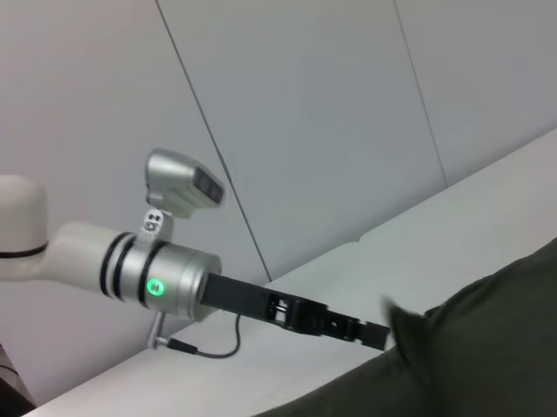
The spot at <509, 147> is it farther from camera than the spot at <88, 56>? Yes
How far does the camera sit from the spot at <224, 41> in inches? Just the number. 31.4
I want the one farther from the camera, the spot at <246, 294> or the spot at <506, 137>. spot at <506, 137>
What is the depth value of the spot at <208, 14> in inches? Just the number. 30.7
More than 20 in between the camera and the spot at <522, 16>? Yes
